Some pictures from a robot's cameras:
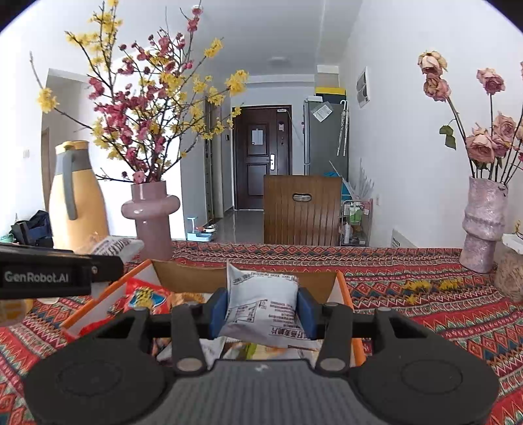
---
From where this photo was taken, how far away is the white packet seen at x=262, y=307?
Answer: 0.13 meters
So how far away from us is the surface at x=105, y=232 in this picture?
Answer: 0.44 meters
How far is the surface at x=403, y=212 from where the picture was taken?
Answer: 1.29 meters
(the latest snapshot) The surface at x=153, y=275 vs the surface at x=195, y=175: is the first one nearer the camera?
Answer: yep
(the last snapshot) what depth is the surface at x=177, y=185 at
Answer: 2.74 meters
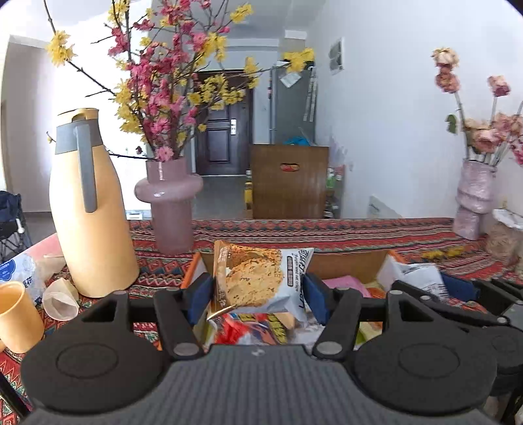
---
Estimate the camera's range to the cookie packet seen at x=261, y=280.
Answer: 0.14 meters
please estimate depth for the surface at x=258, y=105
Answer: 4.32 meters
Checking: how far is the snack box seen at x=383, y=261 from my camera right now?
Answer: 0.39 meters
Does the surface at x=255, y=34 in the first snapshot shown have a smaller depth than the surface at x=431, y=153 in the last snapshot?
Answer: nope
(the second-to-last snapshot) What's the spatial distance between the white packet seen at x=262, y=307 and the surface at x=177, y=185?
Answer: 2.88 meters
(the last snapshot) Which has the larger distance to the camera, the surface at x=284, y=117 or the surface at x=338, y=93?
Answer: the surface at x=284, y=117
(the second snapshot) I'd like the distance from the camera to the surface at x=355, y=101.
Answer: 1.67 meters
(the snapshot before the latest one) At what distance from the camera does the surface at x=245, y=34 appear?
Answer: 2.30 meters
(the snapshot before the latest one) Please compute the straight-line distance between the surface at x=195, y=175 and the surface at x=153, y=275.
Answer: 2.97 meters
